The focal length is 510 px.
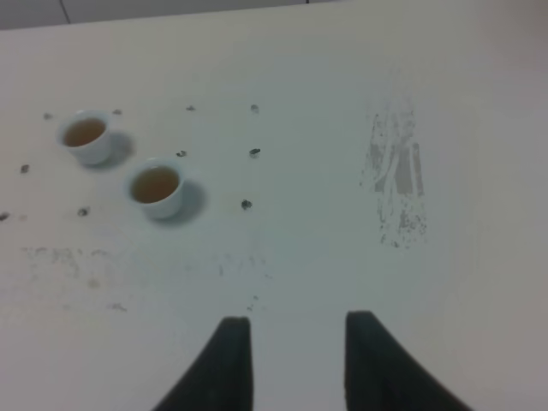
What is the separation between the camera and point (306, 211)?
46.6cm

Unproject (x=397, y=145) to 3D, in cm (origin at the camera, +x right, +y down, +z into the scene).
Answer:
(12.1, -6.1, 50.3)

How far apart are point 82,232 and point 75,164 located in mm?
96

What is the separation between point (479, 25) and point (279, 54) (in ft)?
0.77

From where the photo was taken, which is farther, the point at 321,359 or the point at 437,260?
the point at 437,260

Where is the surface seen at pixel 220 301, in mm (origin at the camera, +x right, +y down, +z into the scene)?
(-43, 76, 419)

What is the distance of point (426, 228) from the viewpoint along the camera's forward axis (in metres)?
0.44

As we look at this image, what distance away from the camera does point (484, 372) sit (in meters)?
0.36

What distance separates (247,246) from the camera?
17.73 inches

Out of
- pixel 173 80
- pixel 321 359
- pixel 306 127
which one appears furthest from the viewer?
pixel 173 80

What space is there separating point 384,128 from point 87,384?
1.158 ft

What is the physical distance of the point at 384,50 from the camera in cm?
60.2

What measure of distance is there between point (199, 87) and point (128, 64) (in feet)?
0.38

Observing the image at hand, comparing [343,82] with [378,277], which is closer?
[378,277]

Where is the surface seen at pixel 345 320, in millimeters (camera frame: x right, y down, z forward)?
(56, 86, 395)

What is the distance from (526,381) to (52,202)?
1.439 feet

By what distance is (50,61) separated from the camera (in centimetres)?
67.9

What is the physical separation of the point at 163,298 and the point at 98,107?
28.3 centimetres

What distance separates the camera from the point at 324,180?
1.598 ft

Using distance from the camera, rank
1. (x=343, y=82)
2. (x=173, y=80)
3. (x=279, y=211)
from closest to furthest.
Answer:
(x=279, y=211) → (x=343, y=82) → (x=173, y=80)

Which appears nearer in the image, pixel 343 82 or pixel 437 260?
pixel 437 260

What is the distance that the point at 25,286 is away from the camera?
453mm

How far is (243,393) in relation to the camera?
0.10m
